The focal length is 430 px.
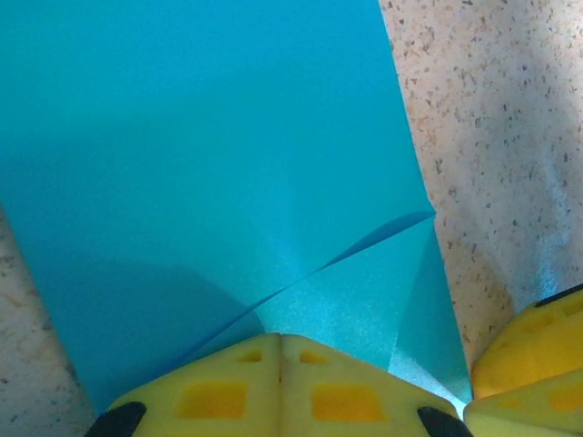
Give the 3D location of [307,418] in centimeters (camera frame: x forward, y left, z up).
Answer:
(6.3, -0.2, -2.8)

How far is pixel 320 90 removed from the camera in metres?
0.103

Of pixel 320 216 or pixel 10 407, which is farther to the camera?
pixel 320 216

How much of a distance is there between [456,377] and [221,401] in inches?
3.58

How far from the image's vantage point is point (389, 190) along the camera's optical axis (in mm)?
118

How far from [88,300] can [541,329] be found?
132 millimetres

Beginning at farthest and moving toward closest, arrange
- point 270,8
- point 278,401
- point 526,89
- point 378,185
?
point 526,89
point 378,185
point 270,8
point 278,401

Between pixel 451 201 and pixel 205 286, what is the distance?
0.273 ft

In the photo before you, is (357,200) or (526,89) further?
(526,89)

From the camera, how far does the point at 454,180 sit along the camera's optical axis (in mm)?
135

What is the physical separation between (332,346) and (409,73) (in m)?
0.077

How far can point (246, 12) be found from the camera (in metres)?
0.091

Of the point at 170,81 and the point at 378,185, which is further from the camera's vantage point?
the point at 378,185

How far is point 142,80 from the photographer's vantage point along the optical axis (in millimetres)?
78

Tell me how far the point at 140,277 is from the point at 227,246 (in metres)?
0.019

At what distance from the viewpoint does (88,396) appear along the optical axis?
0.075 meters

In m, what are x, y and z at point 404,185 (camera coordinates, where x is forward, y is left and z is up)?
(0.121, -0.031, 0.009)

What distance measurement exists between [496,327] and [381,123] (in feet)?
0.278

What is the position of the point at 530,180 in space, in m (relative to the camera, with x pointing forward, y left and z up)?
(0.162, -0.088, 0.014)

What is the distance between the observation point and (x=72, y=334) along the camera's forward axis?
73mm

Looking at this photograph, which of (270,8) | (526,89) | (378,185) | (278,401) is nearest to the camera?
(278,401)

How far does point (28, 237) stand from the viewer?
6.8 centimetres

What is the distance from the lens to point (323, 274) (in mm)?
105
